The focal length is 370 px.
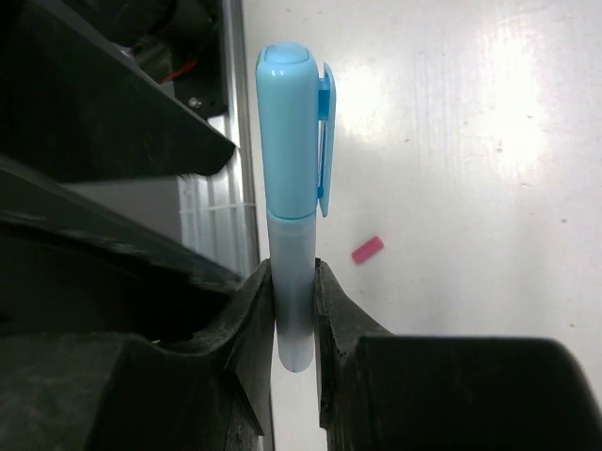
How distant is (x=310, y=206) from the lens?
3.91 inches

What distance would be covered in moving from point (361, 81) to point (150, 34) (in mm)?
220

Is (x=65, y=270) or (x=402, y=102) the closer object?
(x=65, y=270)

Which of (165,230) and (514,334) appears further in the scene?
(165,230)

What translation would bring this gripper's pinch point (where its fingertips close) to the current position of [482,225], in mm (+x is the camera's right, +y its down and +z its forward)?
(155, -16, 167)

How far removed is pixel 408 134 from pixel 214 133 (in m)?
0.254

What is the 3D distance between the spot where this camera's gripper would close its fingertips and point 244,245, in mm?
270

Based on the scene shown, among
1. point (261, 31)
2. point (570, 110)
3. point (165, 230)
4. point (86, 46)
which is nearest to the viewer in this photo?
point (86, 46)

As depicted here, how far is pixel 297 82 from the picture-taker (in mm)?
79

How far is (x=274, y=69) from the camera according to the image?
78mm

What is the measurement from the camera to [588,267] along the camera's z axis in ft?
0.938

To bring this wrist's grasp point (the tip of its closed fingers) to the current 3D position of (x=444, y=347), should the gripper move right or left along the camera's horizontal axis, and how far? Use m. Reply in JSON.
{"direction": "right", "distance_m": 0.018}

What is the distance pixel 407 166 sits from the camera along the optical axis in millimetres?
340

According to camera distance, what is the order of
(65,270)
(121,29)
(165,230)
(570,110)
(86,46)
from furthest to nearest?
(165,230)
(121,29)
(570,110)
(86,46)
(65,270)

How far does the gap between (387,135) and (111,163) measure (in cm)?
27.3

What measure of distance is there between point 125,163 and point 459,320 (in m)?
0.300

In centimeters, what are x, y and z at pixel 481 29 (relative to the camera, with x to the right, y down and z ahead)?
(14.8, -16.6, 31.2)

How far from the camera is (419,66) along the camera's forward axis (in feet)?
1.093

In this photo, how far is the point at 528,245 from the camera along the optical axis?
30.2 centimetres

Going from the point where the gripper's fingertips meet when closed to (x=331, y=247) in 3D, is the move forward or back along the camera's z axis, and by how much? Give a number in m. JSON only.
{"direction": "forward", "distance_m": 0.222}

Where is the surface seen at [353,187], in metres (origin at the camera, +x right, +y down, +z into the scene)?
(0.044, -0.035, 0.361)

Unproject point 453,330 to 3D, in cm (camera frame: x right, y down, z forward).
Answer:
(12.9, 9.5, 32.6)

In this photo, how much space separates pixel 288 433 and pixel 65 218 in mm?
85

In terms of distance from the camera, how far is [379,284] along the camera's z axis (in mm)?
352

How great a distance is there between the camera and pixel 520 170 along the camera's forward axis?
30.3 centimetres

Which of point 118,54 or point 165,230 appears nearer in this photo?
point 118,54

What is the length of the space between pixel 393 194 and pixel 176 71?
0.944ft
